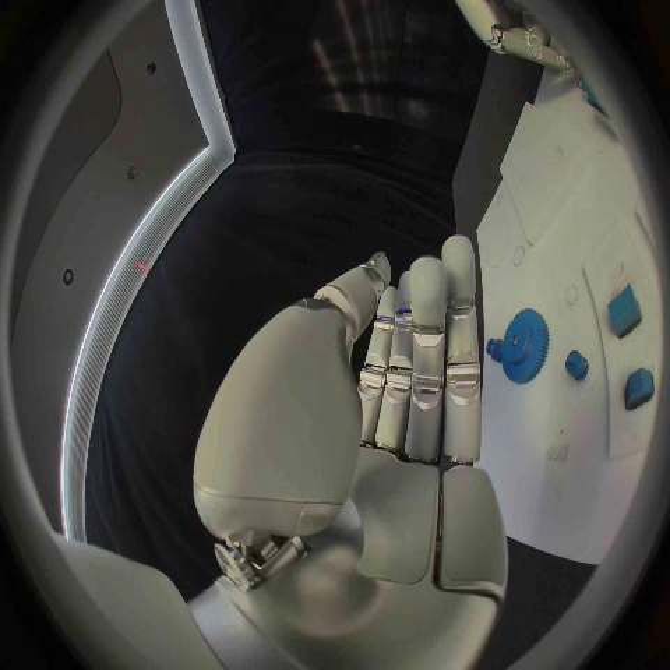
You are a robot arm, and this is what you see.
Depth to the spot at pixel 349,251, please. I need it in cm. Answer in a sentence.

From the lens, the spot at pixel 349,251 is about 74.3 centimetres away.

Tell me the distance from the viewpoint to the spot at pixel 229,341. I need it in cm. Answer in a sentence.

The range from the camera to the spot at pixel 229,341 is 64.0 centimetres.

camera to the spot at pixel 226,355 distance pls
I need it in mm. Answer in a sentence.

Along the camera's viewing axis, the spot at pixel 226,355 is 625 millimetres out.

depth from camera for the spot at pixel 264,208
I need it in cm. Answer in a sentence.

Measured from the camera, the spot at pixel 264,208 is 85.3 centimetres away.

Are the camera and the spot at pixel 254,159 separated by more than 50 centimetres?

yes

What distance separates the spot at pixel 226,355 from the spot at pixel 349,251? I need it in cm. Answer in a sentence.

The estimated distance from the spot at pixel 349,251 to the spot at pixel 226,355 is 56.9 centimetres.

